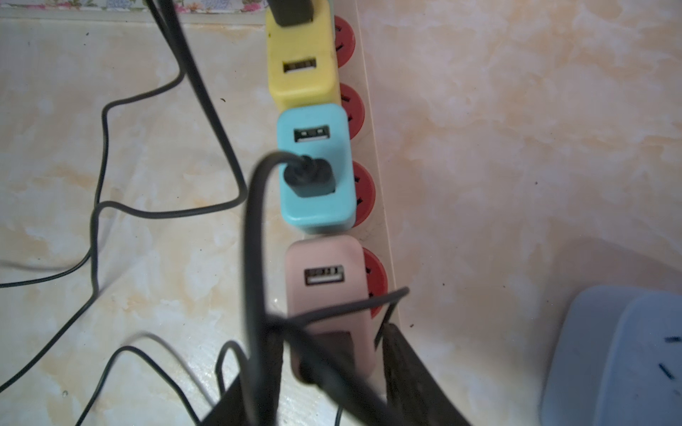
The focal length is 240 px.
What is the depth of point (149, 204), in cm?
17.0
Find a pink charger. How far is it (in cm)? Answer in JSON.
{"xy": [325, 295], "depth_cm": 7.5}
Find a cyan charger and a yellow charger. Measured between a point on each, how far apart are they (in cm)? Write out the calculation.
Cyan charger: pixel (317, 210), depth: about 8.0 cm
Yellow charger: pixel (302, 85), depth: about 8.9 cm
Difference in the image plane: about 4.3 cm
Depth difference = 8.9 - 8.0 = 0.9 cm
Distance = sqrt(difference in the image plane^2 + depth difference^2) = sqrt(4.3^2 + 0.9^2) = 4.4 cm
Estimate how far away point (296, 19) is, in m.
0.089
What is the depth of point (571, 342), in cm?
12.8
